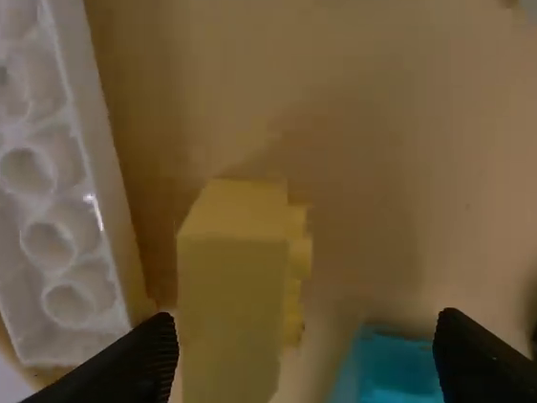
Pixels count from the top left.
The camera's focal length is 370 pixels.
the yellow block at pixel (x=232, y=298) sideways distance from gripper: 14 mm to the left
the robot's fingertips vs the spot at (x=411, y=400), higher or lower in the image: higher
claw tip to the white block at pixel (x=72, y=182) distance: 65 mm
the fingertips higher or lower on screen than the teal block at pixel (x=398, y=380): higher
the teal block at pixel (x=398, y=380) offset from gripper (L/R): 25 mm to the right
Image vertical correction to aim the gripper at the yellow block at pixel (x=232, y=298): up
